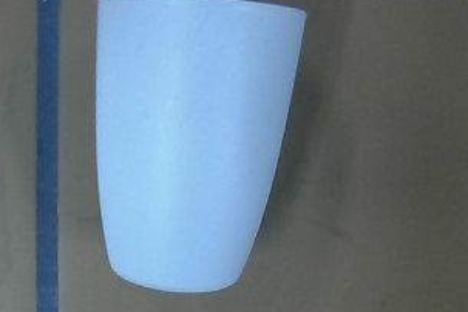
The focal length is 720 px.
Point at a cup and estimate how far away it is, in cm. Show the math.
Position in the image: (193, 70)
Opposite edges: (97, 135), (278, 152)
Size in pixels = √((278 - 97)² + (152 - 135)²) = 182 px
Actual size ≈ 6.8 cm
Depth = focal length × actual size / size in pixels = 720 × 6.8 / 182 = 26.9 cm
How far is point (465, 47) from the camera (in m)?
0.31
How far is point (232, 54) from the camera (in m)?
0.24
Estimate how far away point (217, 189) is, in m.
0.26
